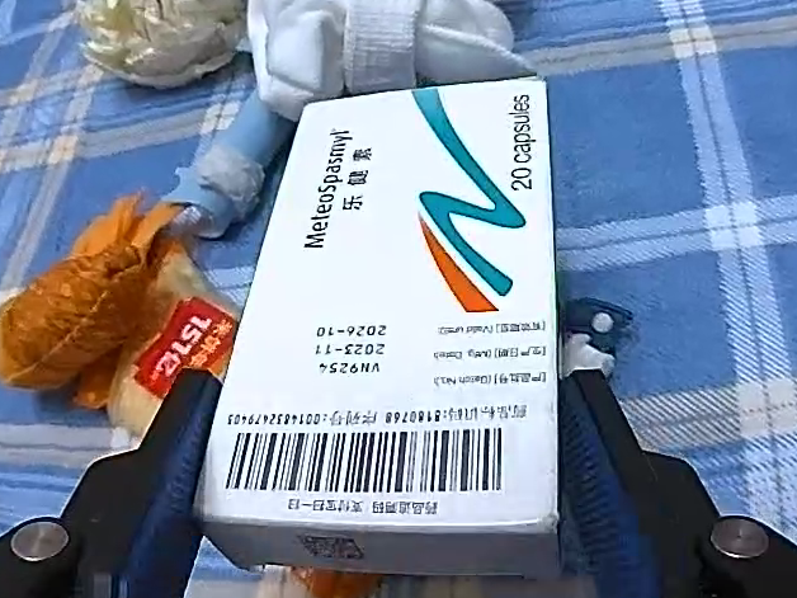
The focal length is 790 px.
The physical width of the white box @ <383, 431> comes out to 4.7 cm.
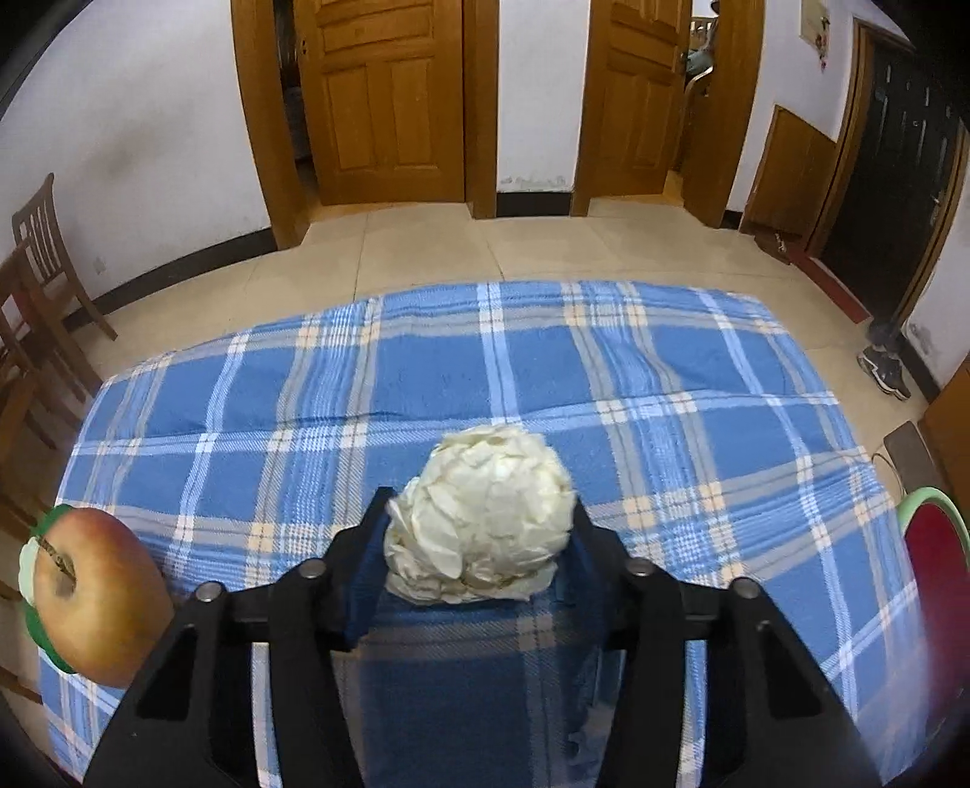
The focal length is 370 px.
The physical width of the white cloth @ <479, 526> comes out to 4.9 cm.
